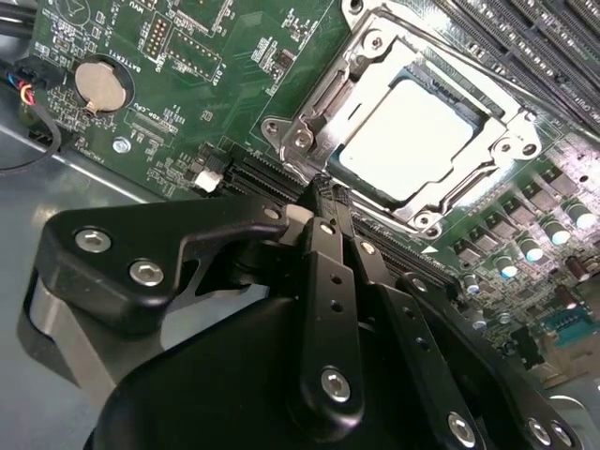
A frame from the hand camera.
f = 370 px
Input: Hey, which is nearer the camera, the green circuit board at pixel (x=202, y=55) or the thin silvery-grey metal cpu cover at pixel (x=441, y=202)? Return JSON.
Output: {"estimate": "green circuit board"}
Input: I'm wondering how far pixel (x=484, y=84) is from the thin silvery-grey metal cpu cover at pixel (x=441, y=202). Measure in centimetres. Return JSON.
Output: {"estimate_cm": 5.3}
Input: In this picture, how far from the camera is the pale silver-beige square cpu at pixel (x=405, y=141) in centimetres? Return JSON.
Output: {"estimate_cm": 14.9}
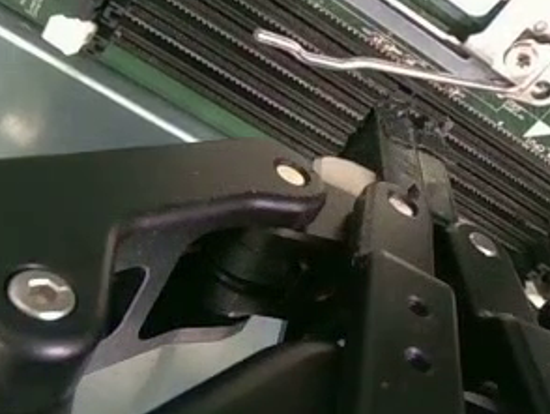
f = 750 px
Input: Hey, which is nearer the camera, pixel (x=6, y=349) or pixel (x=332, y=253)? Return JSON.
Output: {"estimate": "pixel (x=6, y=349)"}
Input: I'm wondering how far pixel (x=6, y=349) is from pixel (x=332, y=253). Measure in centimetres. Return JSON.
Output: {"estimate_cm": 5.7}
Input: In this picture, how far from the camera is pixel (x=216, y=177) in centimetres? Return JSON.
Output: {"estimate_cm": 10.2}
